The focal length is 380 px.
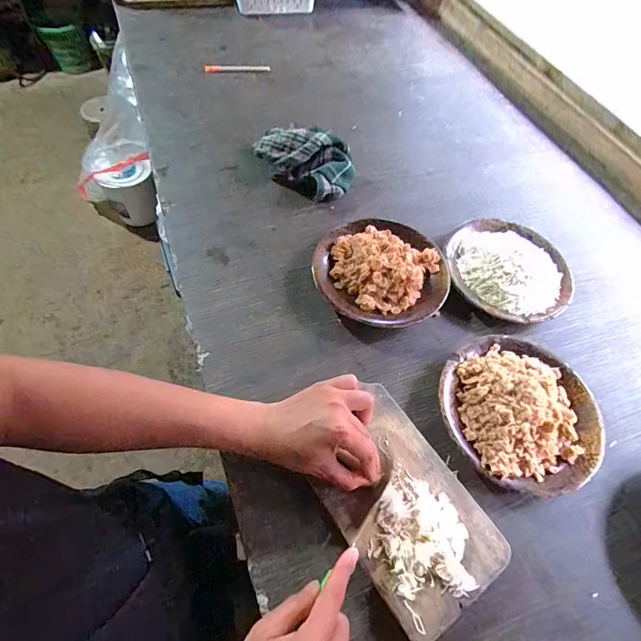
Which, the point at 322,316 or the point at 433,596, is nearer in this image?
the point at 433,596

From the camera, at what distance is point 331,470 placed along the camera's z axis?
0.365 meters

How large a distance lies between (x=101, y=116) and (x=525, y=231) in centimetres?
187.0

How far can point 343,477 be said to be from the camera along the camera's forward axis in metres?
0.369

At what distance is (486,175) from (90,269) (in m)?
1.618

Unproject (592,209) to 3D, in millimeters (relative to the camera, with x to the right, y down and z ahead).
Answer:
(477, -194, 660)

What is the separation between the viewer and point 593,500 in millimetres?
419

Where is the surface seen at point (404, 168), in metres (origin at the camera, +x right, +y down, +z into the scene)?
(0.151, -0.275, 0.678)

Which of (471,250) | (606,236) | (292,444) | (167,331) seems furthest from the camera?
(167,331)

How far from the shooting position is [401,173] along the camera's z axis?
66.9cm

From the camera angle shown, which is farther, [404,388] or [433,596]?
[404,388]

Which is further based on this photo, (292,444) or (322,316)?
(322,316)

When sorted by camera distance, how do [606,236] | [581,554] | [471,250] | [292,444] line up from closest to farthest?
[292,444] < [581,554] < [471,250] < [606,236]

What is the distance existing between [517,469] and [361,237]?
350 millimetres

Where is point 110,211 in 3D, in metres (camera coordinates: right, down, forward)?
(-0.980, -0.508, 1.750)

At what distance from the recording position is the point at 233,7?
977 mm

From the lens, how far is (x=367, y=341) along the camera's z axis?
0.495 m

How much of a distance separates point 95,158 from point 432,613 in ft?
6.063

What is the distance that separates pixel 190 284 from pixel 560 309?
20.30 inches

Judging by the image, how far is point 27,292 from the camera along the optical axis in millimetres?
1527

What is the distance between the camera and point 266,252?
56.6 cm

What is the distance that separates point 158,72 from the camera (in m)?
0.808

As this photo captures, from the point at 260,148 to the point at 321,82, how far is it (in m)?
0.327
